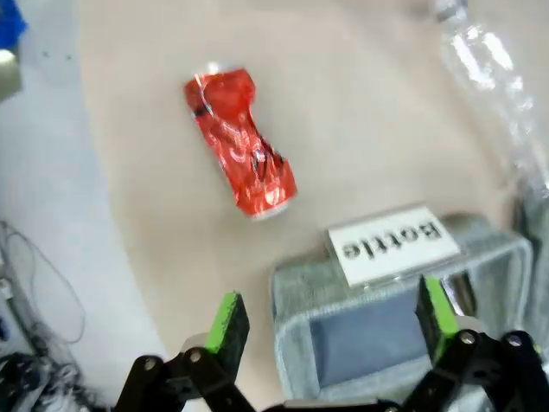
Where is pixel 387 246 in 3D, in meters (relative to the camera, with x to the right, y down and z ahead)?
(0.104, 0.037, 0.275)

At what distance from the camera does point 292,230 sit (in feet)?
1.006

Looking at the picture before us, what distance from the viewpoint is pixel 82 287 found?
118.5 cm

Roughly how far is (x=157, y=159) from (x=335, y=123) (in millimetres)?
170

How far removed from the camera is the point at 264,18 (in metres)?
0.251

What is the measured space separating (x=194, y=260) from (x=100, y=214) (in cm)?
100.6

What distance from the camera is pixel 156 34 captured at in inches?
9.66

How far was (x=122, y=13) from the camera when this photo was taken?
0.770 ft

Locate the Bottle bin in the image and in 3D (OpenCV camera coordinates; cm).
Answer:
(295,286), at (1.8, 7.2, 27.1)

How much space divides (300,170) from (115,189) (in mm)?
181

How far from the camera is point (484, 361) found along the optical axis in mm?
78

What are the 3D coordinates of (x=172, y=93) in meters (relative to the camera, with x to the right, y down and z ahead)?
(-0.092, -0.102, 0.262)

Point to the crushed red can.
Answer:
(241,142)

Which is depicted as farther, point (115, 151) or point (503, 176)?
point (503, 176)

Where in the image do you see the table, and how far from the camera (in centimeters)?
[360, 128], 28.7 centimeters

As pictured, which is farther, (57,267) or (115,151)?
(57,267)

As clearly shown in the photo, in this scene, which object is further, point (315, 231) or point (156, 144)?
point (315, 231)

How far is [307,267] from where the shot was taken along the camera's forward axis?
29.7 centimetres

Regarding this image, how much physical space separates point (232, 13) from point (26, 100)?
1.227 metres

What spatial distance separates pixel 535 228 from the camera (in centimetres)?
29.0
